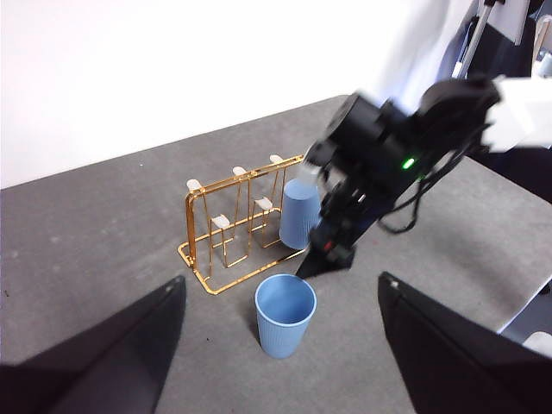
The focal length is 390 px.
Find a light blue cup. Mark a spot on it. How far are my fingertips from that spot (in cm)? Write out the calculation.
Where the fingertips would meet: pixel (282, 286), depth: about 13.3 cm
Light blue cup: pixel (285, 297), depth: about 57.5 cm
Ahead = object depth - fingertip depth = 57.5 - 13.3 = 44.2 cm
Right of the fingertips: about 0.4 cm
Down from the fingertips: about 10.6 cm
Total distance = sqrt(ahead^2 + right^2 + down^2) = sqrt(44.2^2 + 0.4^2 + 10.6^2) = 45.5 cm
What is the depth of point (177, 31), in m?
0.823
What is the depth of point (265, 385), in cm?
54.4
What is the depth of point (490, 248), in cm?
78.5
